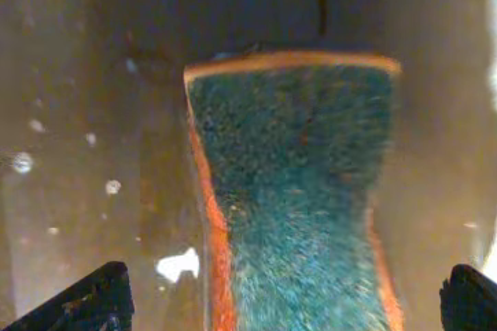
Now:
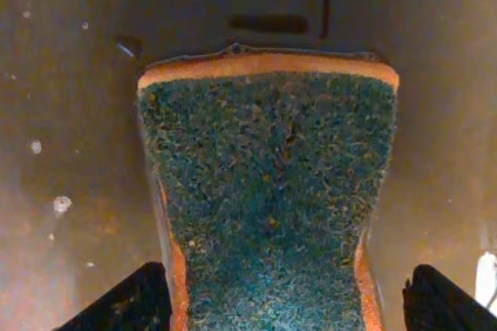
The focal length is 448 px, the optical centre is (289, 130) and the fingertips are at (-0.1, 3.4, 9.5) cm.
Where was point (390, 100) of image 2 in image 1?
[391, 85]
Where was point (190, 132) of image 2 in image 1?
[229, 116]
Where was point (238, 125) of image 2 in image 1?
[268, 109]
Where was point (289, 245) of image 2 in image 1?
[311, 210]
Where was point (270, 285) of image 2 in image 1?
[296, 245]
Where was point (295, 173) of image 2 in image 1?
[315, 148]
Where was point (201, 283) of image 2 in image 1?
[241, 241]
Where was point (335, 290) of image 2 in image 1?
[351, 244]
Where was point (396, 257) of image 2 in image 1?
[401, 224]
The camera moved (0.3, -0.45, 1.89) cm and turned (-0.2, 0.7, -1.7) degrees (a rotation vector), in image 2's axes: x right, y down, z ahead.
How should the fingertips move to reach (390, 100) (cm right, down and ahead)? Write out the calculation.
Match in image 1: (391, 85)
Lens distortion: small
Corrected for the turn = (391, 85) rotated by (0.2, -0.7, 1.7) degrees = (387, 87)
Disparity in y = 87 - 100 = -13 px
Pixels from centre = 87 - 130 = -43 px
Depth = (focal length · move down - pixels from centre · move ahead) / disparity = (448 · (-0.45) - (-43) · 1.89) / (-13) = (-201.6 - (-81.27)) / (-13) = -120.33 / (-13) = 9.3 cm
Right of the camera = (x - centre x) · depth / focal length = (390 - 289) · 9.3 / 448 = 2.1 cm
Down from the camera = (y - centre y) · depth / focal length = (100 - 130) · 9.3 / 448 = -0.6 cm
From the fingertips = (right, down, depth) - fingertips = (2.1, -0.6, 9.3) - (-0.1, 3.4, 9.5) = (2.2, -4.0, -0.2) cm
Between the fingers? no
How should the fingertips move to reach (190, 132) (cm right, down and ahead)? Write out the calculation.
Match in image 1: (229, 116)
Lens distortion: small
Corrected for the turn = (229, 116) rotated by (0.2, -0.7, 1.7) degrees = (224, 113)
Disparity in x = 224 - 190 = 34 px
Pixels from centre = 224 - 289 = -65 px
Depth = (focal length · move right - pixels from centre · move ahead) / disparity = (448 · 0.3 - (-65) · 1.89) / 34 = (134.4 - (-122.85)) / 34 = 257.25 / 34 = 7.6 cm
Right of the camera = (x - centre x) · depth / focal length = (190 - 289) · 7.6 / 448 = -1.7 cm
Down from the camera = (y - centre y) · depth / focal length = (132 - 130) · 7.6 / 448 = 0.0 cm
From the fingertips = (right, down, depth) - fingertips = (-1.7, 0.0, 7.6) - (-0.1, 3.4, 9.5) = (-1.6, -3.4, -1.9) cm
Between the fingers? no
